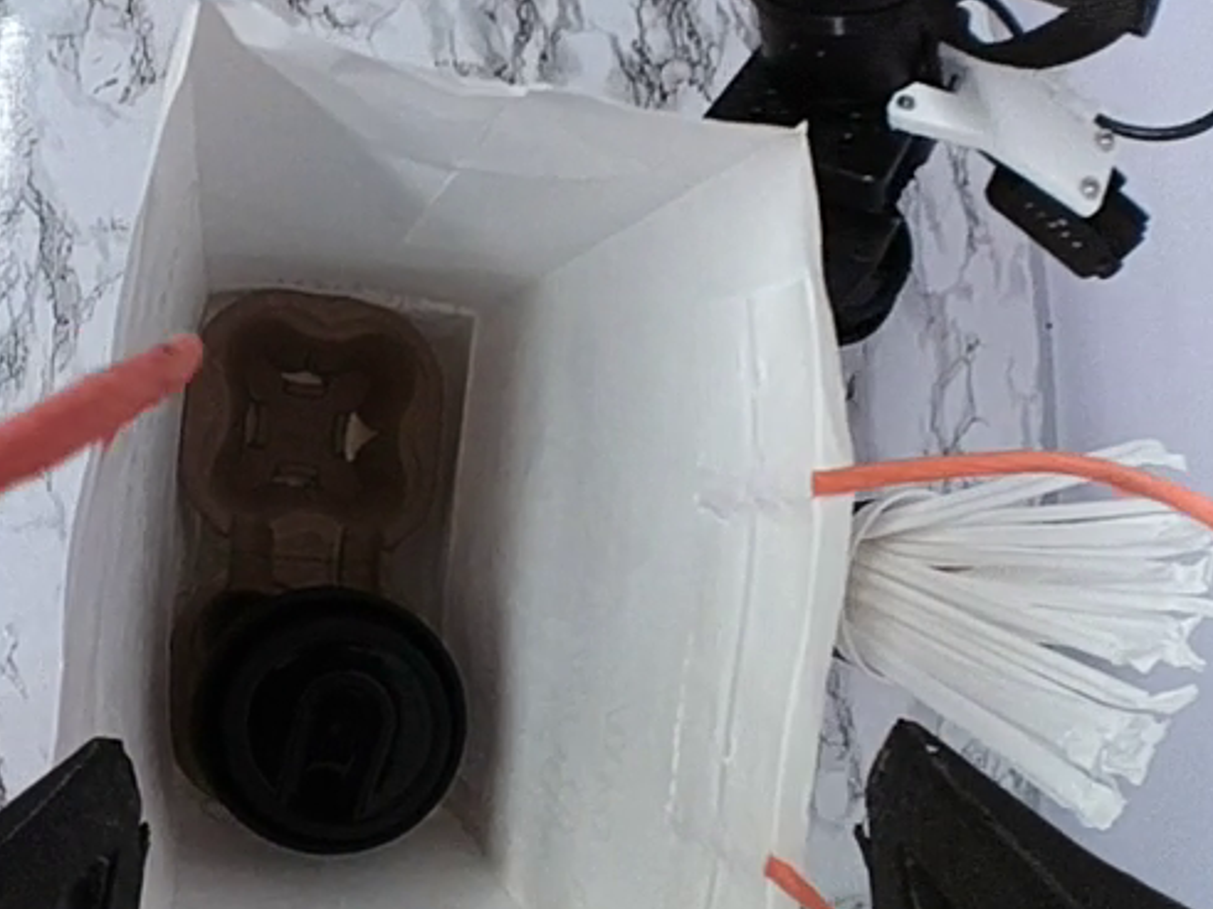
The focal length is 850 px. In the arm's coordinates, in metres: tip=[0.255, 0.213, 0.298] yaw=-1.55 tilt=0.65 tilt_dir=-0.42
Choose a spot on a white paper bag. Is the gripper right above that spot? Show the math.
White paper bag: pixel (636, 596)
Where the gripper would land: (335, 599)
Gap right in the picture: about 0.064 m
Gap up in the picture: about 0.008 m
Picture right, in the arm's axes = (cos(yaw), sin(yaw)) = (cos(-1.55), sin(-1.55)) = (0.021, -1.000)
Picture up, in the arm's axes = (-sin(yaw), cos(yaw)) = (1.000, 0.021)
Move = gap right * picture right + gap up * picture up = 0.064 * (0.021, -1.000) + 0.008 * (1.000, 0.021) = (0.009, -0.064) m
Goal = tip + move = (0.255, 0.213) + (0.009, -0.064) = (0.264, 0.149) m
Distance to move = sqrt(0.009^2 + (-0.064)^2) = 0.065 m
Lined up (within 0.02 m)? 0.065 >= 0.02, so no
